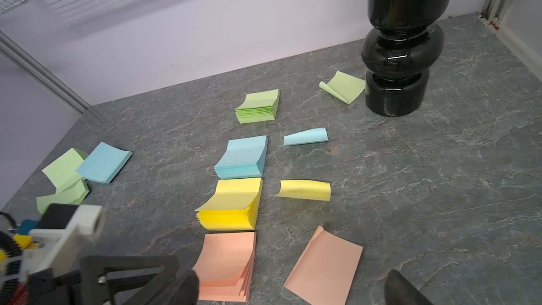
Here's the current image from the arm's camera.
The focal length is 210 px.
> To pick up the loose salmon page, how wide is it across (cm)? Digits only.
6.4
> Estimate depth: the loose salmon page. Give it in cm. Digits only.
24.4
